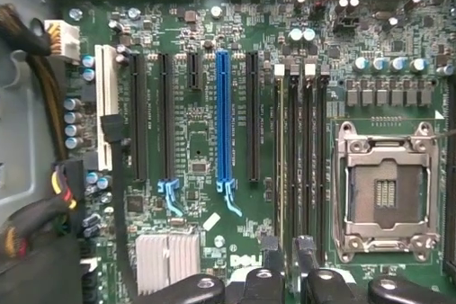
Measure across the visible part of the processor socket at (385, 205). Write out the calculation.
Actual span: about 8.3 cm
Endpoints: (385, 136), (385, 251)
Apparent span = 251 - 136 = 115 px
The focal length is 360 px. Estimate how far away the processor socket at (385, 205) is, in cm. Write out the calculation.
Distance = focal length * actual span / apparent span = 360 * 8.3 / 115 = 26.0 cm
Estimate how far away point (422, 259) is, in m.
0.259
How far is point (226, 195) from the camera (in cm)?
24.2
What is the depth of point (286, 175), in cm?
25.4
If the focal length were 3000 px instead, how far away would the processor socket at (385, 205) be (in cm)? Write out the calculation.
Distance = focal length * actual span / apparent span = 3000 * 8.3 / 115 = 216.5 cm
